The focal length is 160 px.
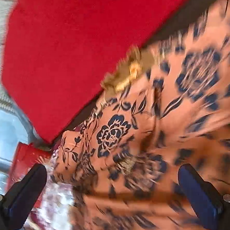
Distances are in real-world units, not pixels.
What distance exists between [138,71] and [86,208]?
0.319m

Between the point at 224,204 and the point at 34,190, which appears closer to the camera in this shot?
the point at 224,204

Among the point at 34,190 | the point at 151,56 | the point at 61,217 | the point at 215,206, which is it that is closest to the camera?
the point at 215,206

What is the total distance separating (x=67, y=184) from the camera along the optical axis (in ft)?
1.445

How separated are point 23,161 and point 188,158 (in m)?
0.756

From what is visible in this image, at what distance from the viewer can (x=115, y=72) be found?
0.365m

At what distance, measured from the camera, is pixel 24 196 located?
71 mm

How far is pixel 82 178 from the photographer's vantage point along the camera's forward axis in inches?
14.62

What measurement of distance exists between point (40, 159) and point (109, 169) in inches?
22.48

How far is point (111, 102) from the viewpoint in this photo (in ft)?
1.194

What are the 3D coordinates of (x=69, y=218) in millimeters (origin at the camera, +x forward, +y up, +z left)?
(361, -288, 123)

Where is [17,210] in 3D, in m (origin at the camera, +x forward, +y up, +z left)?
(0.061, -0.050, 0.051)

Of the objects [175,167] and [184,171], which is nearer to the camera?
[184,171]

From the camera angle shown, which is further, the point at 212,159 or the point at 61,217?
the point at 61,217

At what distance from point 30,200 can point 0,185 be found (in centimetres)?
173.2

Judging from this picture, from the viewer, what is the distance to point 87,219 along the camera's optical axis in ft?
0.978

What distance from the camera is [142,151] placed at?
0.238 meters

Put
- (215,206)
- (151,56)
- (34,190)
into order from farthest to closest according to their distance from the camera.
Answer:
(151,56) → (34,190) → (215,206)

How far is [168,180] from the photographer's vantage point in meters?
0.181

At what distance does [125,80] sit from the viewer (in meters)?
0.347

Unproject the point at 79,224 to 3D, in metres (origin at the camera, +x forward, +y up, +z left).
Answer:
(0.315, -0.269, 0.085)

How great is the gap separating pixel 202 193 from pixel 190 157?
0.104 m

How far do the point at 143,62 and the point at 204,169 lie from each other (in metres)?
0.235
